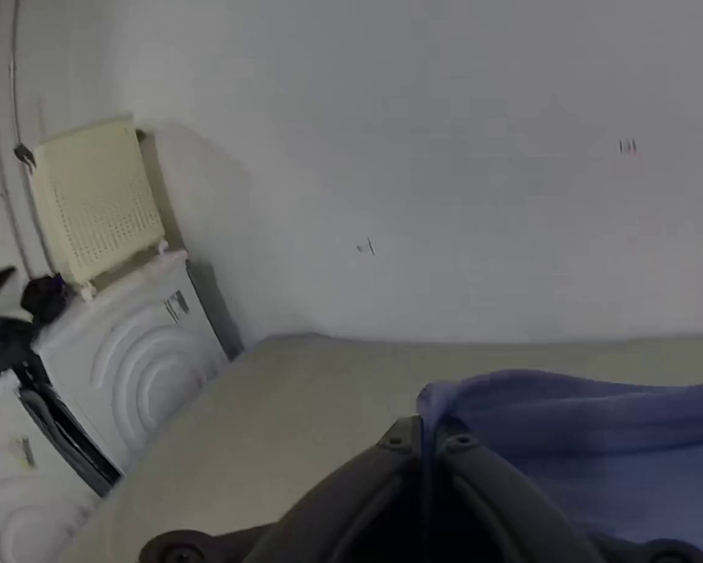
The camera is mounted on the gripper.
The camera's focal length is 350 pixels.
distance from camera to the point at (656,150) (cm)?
About 48.9 cm.

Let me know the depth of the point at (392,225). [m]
About 0.848 m.

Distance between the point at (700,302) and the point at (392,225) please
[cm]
About 82.1 cm.

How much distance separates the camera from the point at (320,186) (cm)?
About 89.6 cm.

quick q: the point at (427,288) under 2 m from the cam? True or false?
True.

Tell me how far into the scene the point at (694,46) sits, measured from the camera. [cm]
About 34.7 cm.

